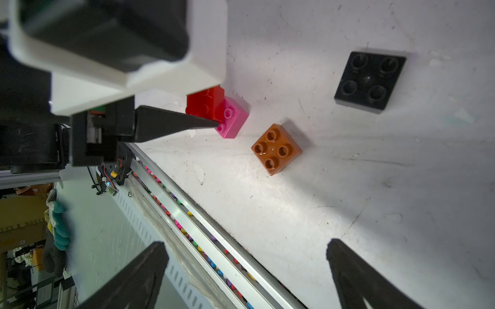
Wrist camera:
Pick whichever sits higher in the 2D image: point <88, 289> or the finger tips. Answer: In the 2D image, the finger tips appear higher than point <88, 289>.
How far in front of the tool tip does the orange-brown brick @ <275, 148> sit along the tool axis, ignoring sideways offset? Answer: About 0.074 m, forward only.
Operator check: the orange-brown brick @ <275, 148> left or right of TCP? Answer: That's right.
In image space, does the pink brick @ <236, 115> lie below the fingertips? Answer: No.
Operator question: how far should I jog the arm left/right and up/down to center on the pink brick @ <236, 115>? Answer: I'd say 0.009 m left and 0.041 m up.
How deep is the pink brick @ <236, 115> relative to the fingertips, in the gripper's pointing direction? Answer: About 0.105 m, forward only.
